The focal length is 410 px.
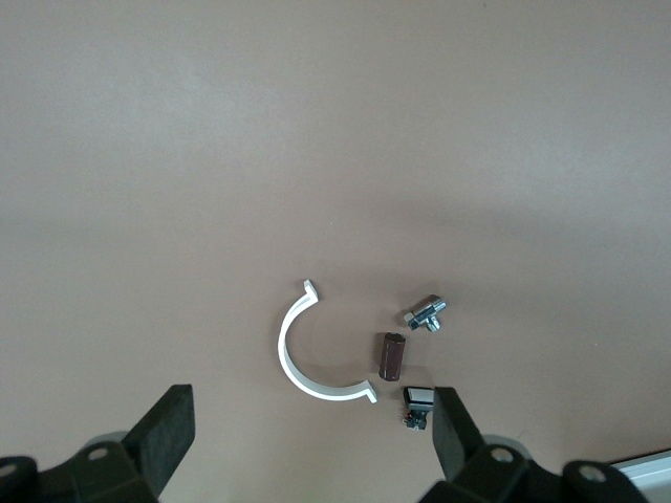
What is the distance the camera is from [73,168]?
1.657ft

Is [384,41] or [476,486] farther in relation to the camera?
[384,41]

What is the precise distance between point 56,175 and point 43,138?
0.045 meters

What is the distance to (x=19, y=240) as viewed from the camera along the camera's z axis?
0.524 metres

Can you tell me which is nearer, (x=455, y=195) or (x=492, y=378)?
(x=455, y=195)

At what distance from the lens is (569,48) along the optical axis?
0.494m

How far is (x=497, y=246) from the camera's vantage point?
0.550 meters

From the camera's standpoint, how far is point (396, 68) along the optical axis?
49.2 cm

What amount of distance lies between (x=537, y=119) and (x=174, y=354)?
0.578m

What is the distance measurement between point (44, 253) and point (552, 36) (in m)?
0.699

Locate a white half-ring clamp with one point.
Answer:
(293, 370)

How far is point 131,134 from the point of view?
498mm

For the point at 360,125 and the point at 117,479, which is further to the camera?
the point at 360,125

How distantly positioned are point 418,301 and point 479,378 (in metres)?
0.156

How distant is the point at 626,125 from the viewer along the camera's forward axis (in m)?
0.518

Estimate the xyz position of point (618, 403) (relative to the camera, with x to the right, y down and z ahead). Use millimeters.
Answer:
(427, 227, 616)

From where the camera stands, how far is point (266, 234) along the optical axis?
534mm

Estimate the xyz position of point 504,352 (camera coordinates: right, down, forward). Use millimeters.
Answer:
(241, 140, 588)
